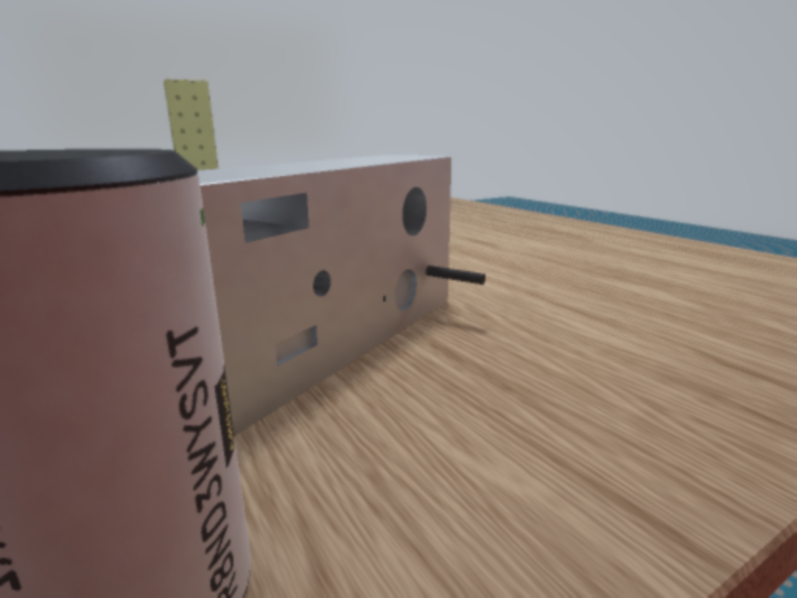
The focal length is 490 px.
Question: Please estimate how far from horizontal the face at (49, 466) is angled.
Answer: About 90 degrees.

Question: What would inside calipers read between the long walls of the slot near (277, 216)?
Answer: About 16 mm.

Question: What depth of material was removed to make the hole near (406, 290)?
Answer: About 4 mm.

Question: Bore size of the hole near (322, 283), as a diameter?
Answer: About 14 mm.

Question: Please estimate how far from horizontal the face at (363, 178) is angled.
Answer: About 90 degrees.

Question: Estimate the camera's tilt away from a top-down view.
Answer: About 71 degrees.

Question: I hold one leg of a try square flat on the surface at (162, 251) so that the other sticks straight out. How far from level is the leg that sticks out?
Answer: About 0 degrees.

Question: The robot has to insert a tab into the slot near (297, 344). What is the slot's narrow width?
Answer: About 11 mm.

